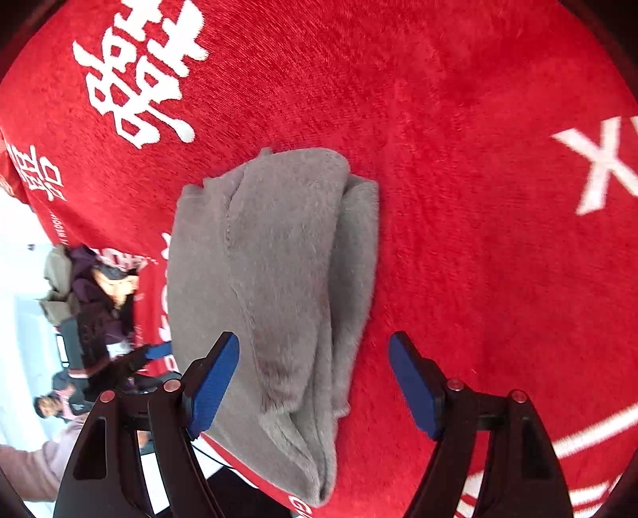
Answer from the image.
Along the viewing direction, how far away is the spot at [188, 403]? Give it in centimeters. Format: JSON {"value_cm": 6.6}
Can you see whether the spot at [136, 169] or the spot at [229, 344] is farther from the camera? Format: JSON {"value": "spot at [136, 169]"}
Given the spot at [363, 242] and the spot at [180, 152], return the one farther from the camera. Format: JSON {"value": "spot at [180, 152]"}
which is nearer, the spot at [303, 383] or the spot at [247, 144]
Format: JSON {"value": "spot at [303, 383]"}
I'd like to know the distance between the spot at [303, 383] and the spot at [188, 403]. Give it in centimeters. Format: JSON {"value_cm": 7.3}
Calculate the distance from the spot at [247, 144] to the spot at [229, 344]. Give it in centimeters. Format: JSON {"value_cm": 19.2}
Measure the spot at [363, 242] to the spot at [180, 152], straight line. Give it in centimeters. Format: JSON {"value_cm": 23.1}
